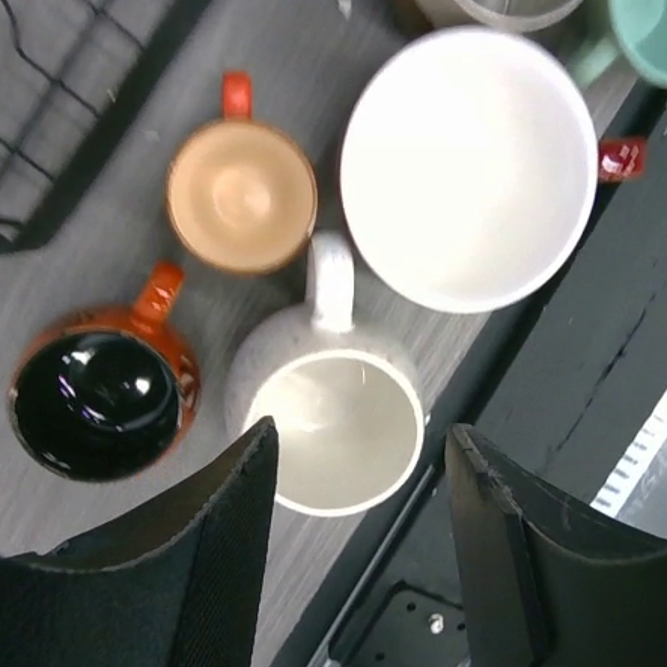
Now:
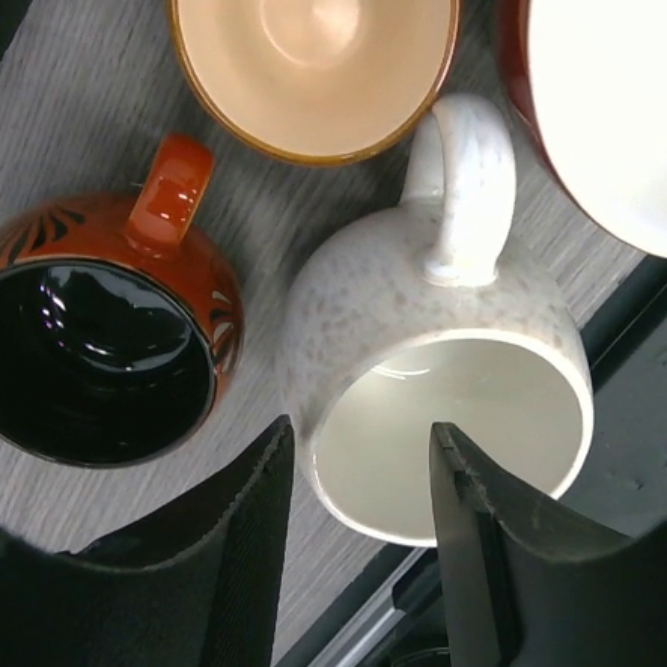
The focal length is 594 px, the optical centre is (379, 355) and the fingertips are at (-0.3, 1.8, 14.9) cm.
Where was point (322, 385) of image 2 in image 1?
[251, 392]
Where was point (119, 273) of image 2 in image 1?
[125, 339]
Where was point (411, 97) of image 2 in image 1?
[297, 234]
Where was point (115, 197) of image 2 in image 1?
[120, 305]
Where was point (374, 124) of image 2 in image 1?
[278, 250]
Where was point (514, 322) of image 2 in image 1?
[361, 347]
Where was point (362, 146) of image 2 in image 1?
[271, 261]
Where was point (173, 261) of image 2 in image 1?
[157, 334]
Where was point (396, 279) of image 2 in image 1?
[294, 331]
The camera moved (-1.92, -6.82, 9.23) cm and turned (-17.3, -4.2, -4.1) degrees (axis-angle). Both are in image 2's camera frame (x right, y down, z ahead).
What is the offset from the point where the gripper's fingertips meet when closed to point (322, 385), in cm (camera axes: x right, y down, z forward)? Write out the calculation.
Same point in image 1: (251, 392)
Lens distortion: small
Without the rotation = (251, 392) rotated by (17.3, 4.2, 4.1) degrees = (297, 203)
Disparity in y = 203 - 385 = -182 px
Pixels from centre = 203 - 355 = -152 px
Depth = (focal length · move down - pixels from centre · move ahead) / disparity = (594 · (-6.82) - (-152) · 9.23) / (-182) = (-4051.08 - (-1402.96)) / (-182) = -2648.12 / (-182) = 14.6 cm
Right of the camera = (x - centre x) · depth / focal length = (322 - 379) · 14.6 / 594 = -1.4 cm
Down from the camera = (y - centre y) · depth / focal length = (385 - 355) · 14.6 / 594 = 0.7 cm
Offset = (right, down, depth) - fingertips = (-1.4, 0.7, 14.6) - (-0.3, 1.8, 14.9) = (-1.1, -1.1, -0.3) cm
If I closed now, would that point be between the fingertips? maybe
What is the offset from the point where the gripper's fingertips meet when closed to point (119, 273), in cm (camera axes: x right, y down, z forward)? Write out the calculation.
Same point in image 1: (125, 339)
Lens distortion: small
Without the rotation = (125, 339) rotated by (17.3, 4.2, 4.1) degrees = (170, 138)
Disparity in y = 138 - 273 = -135 px
Pixels from centre = 138 - 355 = -217 px
Depth = (focal length · move down - pixels from centre · move ahead) / disparity = (594 · (-6.82) - (-217) · 9.23) / (-135) = (-4051.08 - (-2002.91)) / (-135) = -2048.17 / (-135) = 15.2 cm
Right of the camera = (x - centre x) · depth / focal length = (119 - 379) · 15.2 / 594 = -6.7 cm
Down from the camera = (y - centre y) · depth / focal length = (273 - 355) · 15.2 / 594 = -2.1 cm
Offset = (right, down, depth) - fingertips = (-6.7, -2.1, 15.2) - (-0.3, 1.8, 14.9) = (-6.4, -3.9, 0.3) cm
If I closed now, would that point be between the fingertips? no
